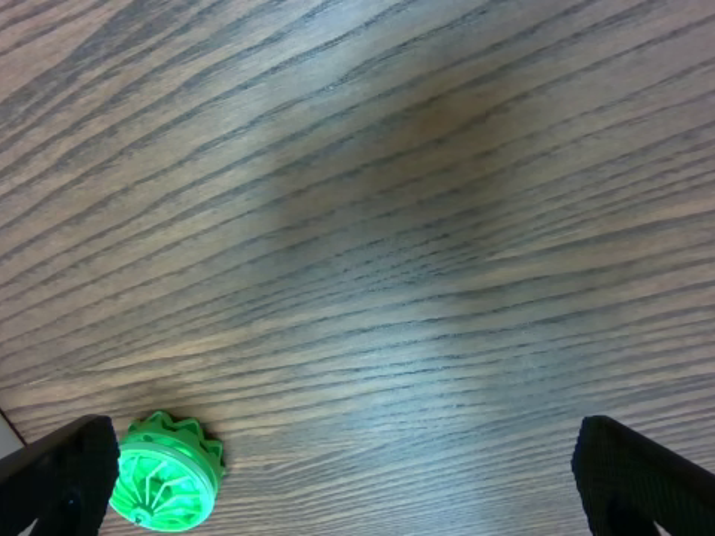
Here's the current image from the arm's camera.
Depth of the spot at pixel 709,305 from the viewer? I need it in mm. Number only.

174

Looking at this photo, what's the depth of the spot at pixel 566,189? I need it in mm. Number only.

161

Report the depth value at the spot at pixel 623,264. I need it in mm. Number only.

170

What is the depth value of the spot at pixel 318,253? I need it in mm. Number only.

179

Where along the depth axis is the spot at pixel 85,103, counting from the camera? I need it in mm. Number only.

163

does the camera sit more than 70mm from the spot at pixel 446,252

yes

